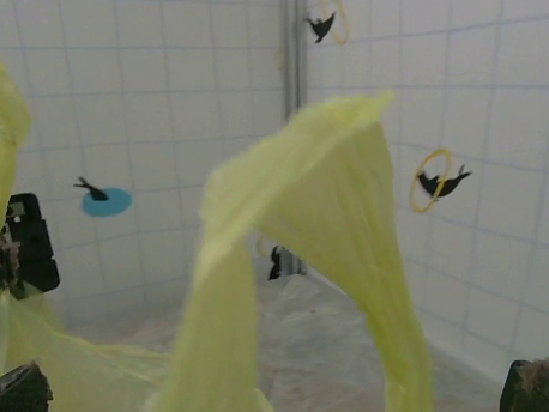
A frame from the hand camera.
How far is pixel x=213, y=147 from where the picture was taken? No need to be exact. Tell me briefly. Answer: The z-distance from the camera to pixel x=213, y=147 is 88 centimeters.
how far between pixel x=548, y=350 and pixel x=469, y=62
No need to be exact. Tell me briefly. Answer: Measured point to point, pixel x=548, y=350 and pixel x=469, y=62 are 37 centimeters apart.
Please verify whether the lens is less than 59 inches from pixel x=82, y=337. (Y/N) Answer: Y
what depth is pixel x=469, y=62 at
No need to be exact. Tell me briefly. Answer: The distance between the lens and pixel x=469, y=62 is 60 centimeters.
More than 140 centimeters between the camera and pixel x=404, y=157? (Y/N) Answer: N
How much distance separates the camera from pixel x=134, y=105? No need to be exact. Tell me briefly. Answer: Pixel x=134, y=105 lies at roughly 79 centimeters from the camera.
